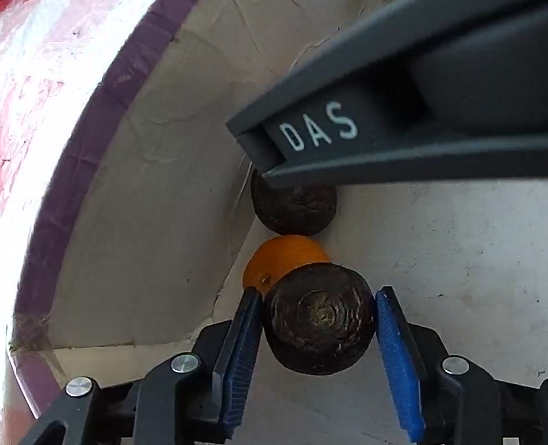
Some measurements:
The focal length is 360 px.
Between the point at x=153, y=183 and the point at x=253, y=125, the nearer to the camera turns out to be the point at x=253, y=125.
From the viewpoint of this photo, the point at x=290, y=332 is 10.9 centimeters away.
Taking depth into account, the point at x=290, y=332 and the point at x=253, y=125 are 6.8 centimeters apart.
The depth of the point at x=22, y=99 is 12.1 centimeters.
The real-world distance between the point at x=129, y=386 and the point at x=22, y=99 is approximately 12.6 centimeters.
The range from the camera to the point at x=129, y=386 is 8.0 centimeters.
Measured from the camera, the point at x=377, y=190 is 17.1 centimeters away.
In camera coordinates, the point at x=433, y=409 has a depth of 6.4 centimeters.
